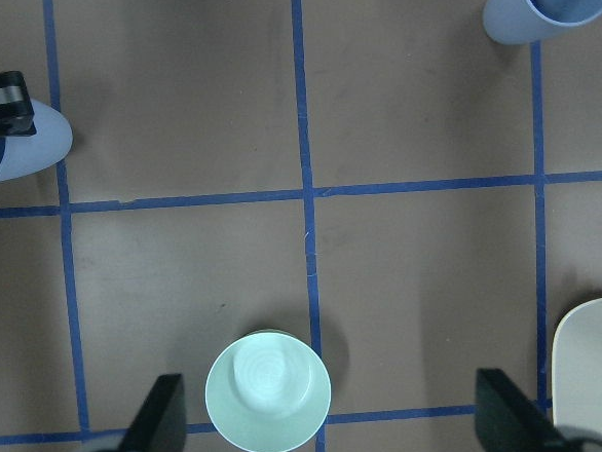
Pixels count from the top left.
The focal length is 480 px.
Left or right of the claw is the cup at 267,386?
Left.
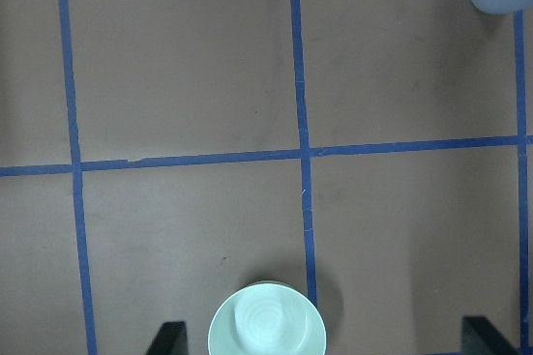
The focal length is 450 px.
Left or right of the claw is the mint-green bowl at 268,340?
Left.
